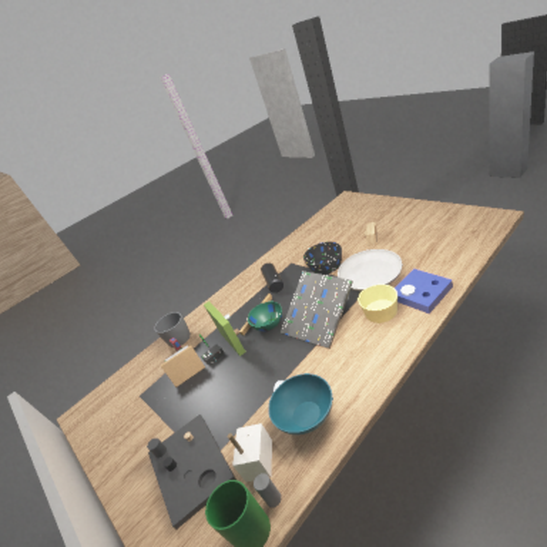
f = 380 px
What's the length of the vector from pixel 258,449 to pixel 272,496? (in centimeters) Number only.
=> 9.0
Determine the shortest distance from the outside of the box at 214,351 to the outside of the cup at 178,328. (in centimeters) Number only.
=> 13.0
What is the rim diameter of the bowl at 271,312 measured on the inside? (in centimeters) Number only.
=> 10.8
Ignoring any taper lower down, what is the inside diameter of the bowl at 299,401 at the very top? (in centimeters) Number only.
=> 14.6
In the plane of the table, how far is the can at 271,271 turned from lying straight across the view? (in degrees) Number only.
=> 75
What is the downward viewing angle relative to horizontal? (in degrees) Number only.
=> 32
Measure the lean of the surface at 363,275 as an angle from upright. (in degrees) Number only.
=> 90
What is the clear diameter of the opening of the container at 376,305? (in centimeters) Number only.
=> 10.5
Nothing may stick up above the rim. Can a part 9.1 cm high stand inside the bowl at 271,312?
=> no
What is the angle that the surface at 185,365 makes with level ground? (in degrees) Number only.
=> 70
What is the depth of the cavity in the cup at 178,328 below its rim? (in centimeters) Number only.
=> 7.7
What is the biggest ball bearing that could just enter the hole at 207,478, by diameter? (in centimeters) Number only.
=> 4.1
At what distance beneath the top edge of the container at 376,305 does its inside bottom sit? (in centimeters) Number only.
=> 5.3
